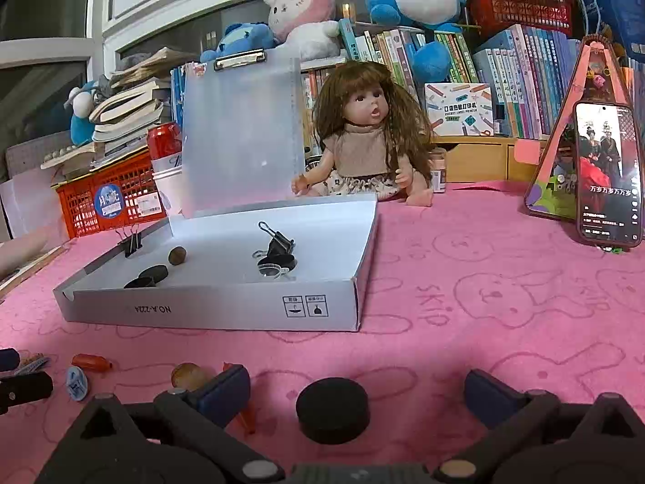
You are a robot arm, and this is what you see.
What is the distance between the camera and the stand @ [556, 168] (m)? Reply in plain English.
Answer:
The distance between the lens and the stand @ [556, 168] is 0.359 m.
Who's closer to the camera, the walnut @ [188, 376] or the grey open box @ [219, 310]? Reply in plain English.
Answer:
Of the walnut @ [188, 376] and the grey open box @ [219, 310], nearest the camera position is the walnut.
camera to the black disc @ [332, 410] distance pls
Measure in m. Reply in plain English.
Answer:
The depth of the black disc @ [332, 410] is 0.144 m.
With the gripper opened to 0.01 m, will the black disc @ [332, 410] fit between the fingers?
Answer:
No.
